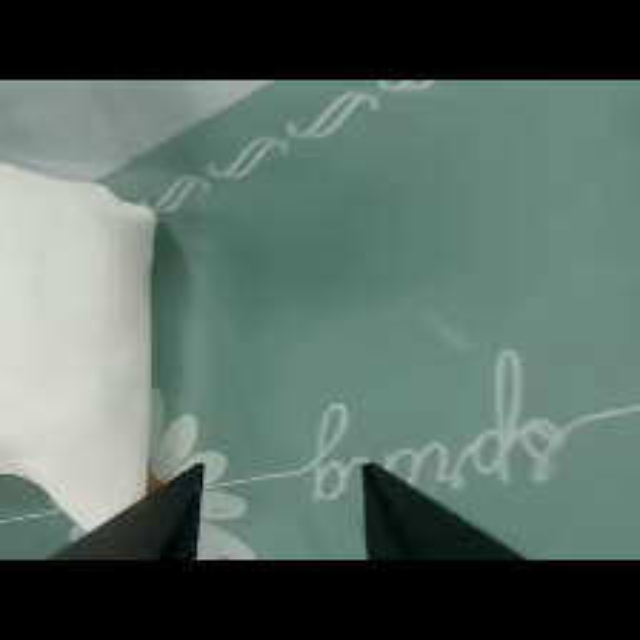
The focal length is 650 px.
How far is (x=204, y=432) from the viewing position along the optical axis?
11.00 inches

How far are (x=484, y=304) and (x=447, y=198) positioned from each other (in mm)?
36

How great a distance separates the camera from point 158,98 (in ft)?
0.80

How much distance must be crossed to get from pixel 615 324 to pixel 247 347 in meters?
0.13

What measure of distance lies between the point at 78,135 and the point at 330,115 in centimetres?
11.0

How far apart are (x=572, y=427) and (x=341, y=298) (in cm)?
8.7

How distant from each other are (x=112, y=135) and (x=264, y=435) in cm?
13.4

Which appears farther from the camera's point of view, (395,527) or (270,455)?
(270,455)

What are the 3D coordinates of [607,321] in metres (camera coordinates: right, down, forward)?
(0.098, -0.010, 0.195)

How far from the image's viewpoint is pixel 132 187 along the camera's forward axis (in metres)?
0.26

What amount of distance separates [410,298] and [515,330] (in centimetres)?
3.5

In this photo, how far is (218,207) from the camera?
0.806ft

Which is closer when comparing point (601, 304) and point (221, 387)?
point (601, 304)

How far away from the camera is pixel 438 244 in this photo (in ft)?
0.69

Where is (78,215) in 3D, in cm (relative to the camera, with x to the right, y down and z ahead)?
(-7.7, -5.4, 25.5)

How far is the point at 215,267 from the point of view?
25.2 centimetres

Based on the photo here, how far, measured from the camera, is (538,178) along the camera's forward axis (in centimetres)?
19.2

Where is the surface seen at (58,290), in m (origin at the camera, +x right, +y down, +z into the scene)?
(-0.087, -0.026, 0.260)

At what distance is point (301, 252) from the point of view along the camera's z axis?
0.771ft

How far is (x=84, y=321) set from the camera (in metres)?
0.26

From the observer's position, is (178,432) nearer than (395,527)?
No
